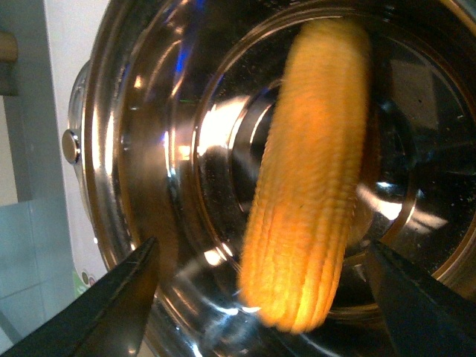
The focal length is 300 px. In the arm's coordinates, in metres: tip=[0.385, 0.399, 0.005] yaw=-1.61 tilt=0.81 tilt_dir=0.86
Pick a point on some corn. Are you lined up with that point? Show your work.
Corn: pixel (312, 179)
Going straight down, the gripper lands at: (318, 227)
Error right in the image ≈ -0.004 m
Error up in the image ≈ 0.021 m
Image right, in the arm's axes = (cos(yaw), sin(yaw)) = (cos(-1.61), sin(-1.61)) = (-0.039, -0.999)
Image up, in the arm's axes = (-sin(yaw), cos(yaw)) = (0.999, -0.039)
Move = error right * image right + error up * image up = -0.004 * (-0.039, -0.999) + 0.021 * (0.999, -0.039) = (0.021, 0.003) m
Target = tip + move = (0.385, 0.399) + (0.021, 0.003) = (0.406, 0.402) m
Length of the move = sqrt(0.021^2 + 0.003^2) = 0.021 m
Lined up (within 0.02 m)? 0.021 >= 0.02, so no
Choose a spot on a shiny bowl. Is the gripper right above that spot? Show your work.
Shiny bowl: pixel (149, 149)
Going straight down, the gripper lands at: (318, 227)
Error right in the image ≈ -0.135 m
Error up in the image ≈ 0.038 m
Image right, in the arm's axes = (cos(yaw), sin(yaw)) = (cos(-1.61), sin(-1.61)) = (-0.039, -0.999)
Image up, in the arm's axes = (-sin(yaw), cos(yaw)) = (0.999, -0.039)
Move = error right * image right + error up * image up = -0.135 * (-0.039, -0.999) + 0.038 * (0.999, -0.039) = (0.043, 0.133) m
Target = tip + move = (0.385, 0.399) + (0.043, 0.133) = (0.428, 0.532) m
Length of the move = sqrt(0.043^2 + 0.133^2) = 0.140 m
Lined up (within 0.02 m)? 0.140 >= 0.02, so no
